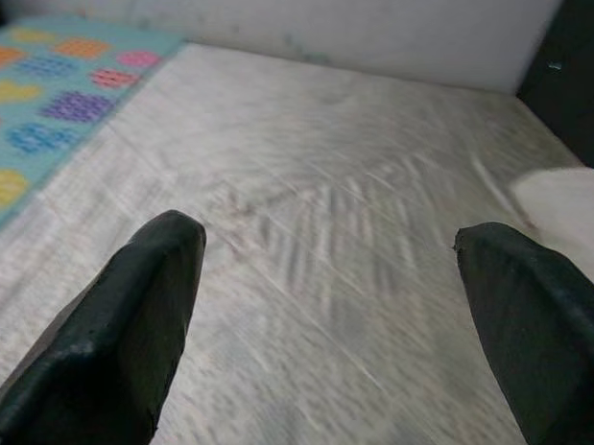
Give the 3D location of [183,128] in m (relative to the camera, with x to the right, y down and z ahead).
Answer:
(-0.257, -0.214, 0.885)

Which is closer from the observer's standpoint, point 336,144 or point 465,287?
point 465,287

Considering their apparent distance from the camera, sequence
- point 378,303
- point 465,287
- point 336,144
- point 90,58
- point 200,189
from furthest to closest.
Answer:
point 90,58 > point 336,144 > point 200,189 > point 378,303 > point 465,287

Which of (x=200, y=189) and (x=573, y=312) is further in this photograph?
(x=200, y=189)

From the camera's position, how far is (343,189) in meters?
0.79

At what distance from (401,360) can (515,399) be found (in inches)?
18.29

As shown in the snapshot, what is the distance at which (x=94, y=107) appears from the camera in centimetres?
89.8

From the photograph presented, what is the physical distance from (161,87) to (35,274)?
0.65m

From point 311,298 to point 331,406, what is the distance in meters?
0.15

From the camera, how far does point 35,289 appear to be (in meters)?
0.52

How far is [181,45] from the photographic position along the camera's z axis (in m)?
1.27

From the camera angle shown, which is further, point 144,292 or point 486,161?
point 486,161

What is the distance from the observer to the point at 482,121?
1.17 m

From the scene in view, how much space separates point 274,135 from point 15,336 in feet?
2.06

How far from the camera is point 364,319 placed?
1.811 feet

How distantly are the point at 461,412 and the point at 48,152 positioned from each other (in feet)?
2.67

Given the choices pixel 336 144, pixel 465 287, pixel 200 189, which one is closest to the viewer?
pixel 465 287

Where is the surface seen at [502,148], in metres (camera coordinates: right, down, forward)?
(0.552, -0.200, 1.043)

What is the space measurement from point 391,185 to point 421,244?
0.17 metres

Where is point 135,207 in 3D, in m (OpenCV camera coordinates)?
(-0.273, -0.026, 0.664)

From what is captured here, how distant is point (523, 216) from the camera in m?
0.82

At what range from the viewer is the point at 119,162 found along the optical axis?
0.75m

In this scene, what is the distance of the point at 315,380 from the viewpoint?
1.553ft
